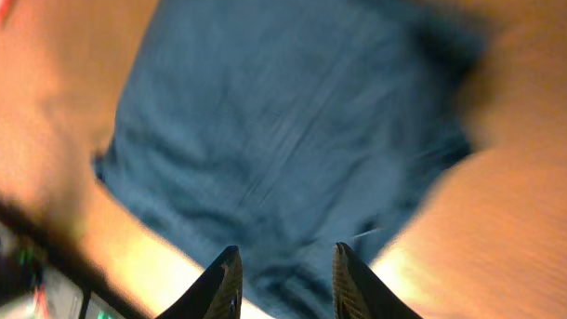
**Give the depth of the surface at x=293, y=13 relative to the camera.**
0.227 m

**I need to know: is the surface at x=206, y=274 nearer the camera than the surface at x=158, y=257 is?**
yes

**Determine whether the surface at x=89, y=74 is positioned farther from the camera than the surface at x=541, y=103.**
yes

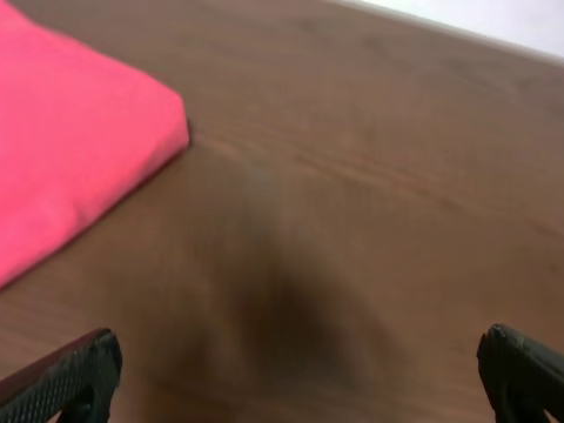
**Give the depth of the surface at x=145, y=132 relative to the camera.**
0.265 m

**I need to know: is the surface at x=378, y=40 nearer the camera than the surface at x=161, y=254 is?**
no

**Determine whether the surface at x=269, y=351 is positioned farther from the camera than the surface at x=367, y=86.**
no

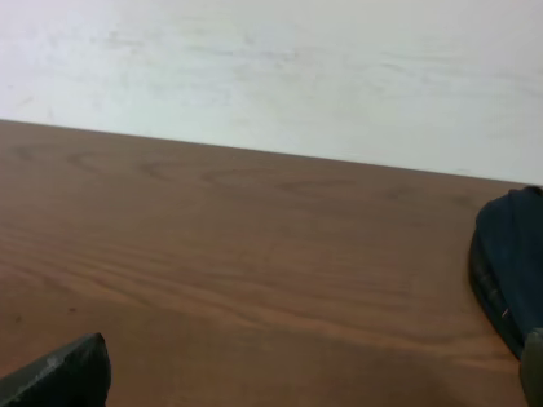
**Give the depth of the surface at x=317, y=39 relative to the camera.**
0.540 m

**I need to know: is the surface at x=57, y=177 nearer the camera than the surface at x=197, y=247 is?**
no

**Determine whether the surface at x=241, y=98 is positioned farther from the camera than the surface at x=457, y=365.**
yes

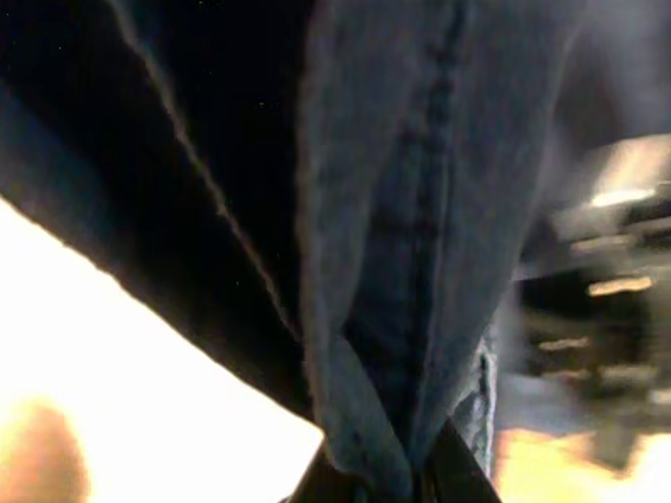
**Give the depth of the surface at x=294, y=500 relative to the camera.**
0.065 m

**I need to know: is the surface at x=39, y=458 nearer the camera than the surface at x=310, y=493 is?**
no

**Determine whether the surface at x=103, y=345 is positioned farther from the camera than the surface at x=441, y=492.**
yes

